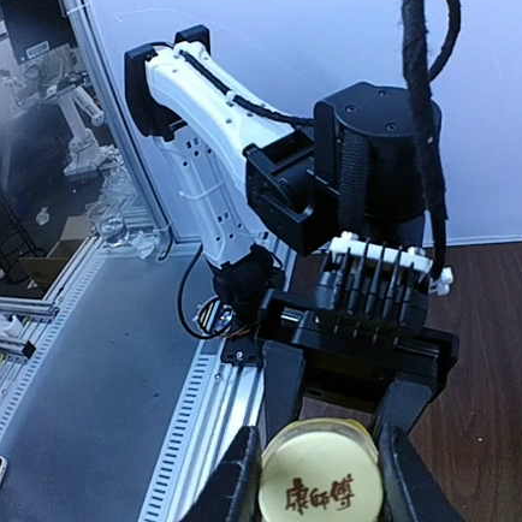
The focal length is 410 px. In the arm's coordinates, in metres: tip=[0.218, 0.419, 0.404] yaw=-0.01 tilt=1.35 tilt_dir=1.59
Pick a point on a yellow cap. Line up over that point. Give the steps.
Yellow cap: at (321, 474)
Spot straight below the gripper: (319, 449)
Gap right in the image ≈ 0.001 m
Gap up in the image ≈ -0.009 m
Image right, in the arm's axes = (cos(yaw), sin(yaw)) = (cos(-0.01), sin(-0.01)) = (1.000, -0.010)
Image up, in the arm's axes = (-sin(yaw), cos(yaw)) = (0.010, 1.000)
Move = gap right * image right + gap up * image up = 0.001 * (1.000, -0.010) + (-0.009) * (0.010, 1.000) = (0.001, -0.009) m
Goal = tip + move = (0.218, 0.419) + (0.001, -0.009) = (0.219, 0.410) m
Distance to move = sqrt(0.001^2 + (-0.009)^2) = 0.009 m
Already lined up (within 0.02 m)? 0.009 < 0.02, so yes
